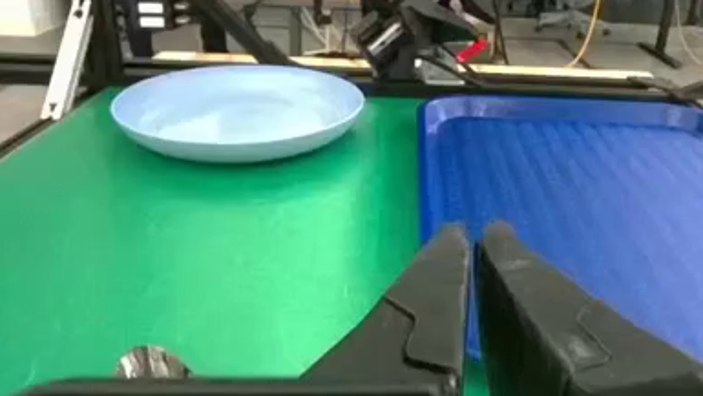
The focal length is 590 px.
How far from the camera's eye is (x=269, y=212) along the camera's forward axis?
475mm

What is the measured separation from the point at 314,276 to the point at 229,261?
0.198 feet

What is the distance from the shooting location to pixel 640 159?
54.9 centimetres

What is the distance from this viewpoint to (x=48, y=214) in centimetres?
47.7

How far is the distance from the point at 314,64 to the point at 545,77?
1.007 ft

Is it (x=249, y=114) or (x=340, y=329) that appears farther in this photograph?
(x=249, y=114)

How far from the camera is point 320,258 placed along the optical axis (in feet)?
1.368

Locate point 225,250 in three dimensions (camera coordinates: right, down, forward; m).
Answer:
(-0.085, 0.036, 0.429)

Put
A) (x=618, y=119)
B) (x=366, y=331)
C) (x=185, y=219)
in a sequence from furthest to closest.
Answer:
(x=618, y=119)
(x=185, y=219)
(x=366, y=331)

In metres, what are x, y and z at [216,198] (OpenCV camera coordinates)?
(-0.107, -0.001, 0.496)

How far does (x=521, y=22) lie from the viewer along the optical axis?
425.4cm

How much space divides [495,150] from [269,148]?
21.6 centimetres

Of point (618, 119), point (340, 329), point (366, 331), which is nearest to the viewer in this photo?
point (366, 331)

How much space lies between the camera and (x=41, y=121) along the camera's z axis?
25.99 inches

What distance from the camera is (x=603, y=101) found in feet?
2.114

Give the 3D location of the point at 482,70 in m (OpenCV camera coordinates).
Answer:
(0.179, -0.174, 0.779)

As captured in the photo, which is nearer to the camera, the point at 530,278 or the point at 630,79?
the point at 530,278

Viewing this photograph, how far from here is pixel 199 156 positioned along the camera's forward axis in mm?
535

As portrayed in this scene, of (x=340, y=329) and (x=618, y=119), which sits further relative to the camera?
(x=618, y=119)

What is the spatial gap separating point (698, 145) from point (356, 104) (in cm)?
36.3

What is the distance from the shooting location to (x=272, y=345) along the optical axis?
343mm

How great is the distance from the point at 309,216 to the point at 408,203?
3.16 inches

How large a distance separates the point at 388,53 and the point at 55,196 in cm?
39.1
